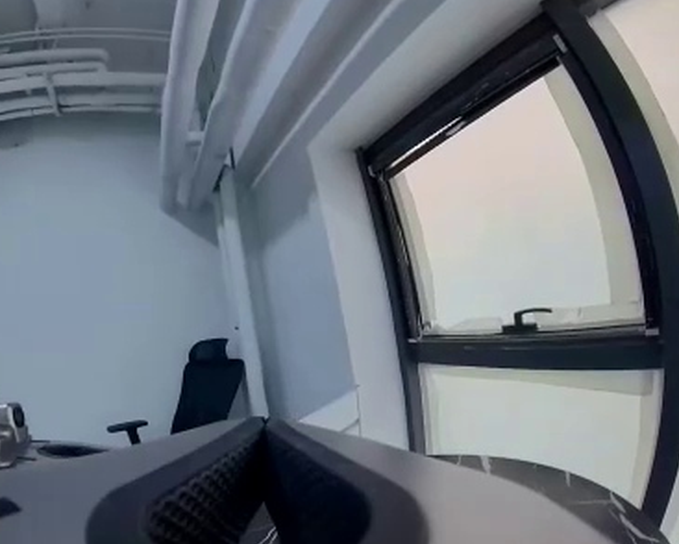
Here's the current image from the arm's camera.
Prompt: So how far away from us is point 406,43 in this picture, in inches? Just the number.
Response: 27.3

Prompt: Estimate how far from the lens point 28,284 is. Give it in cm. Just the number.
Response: 113.2

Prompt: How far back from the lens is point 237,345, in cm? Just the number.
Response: 155.0

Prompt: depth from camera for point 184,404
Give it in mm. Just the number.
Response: 1474

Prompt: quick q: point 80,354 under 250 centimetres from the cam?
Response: Yes.

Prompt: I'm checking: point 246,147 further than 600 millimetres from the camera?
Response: Yes.

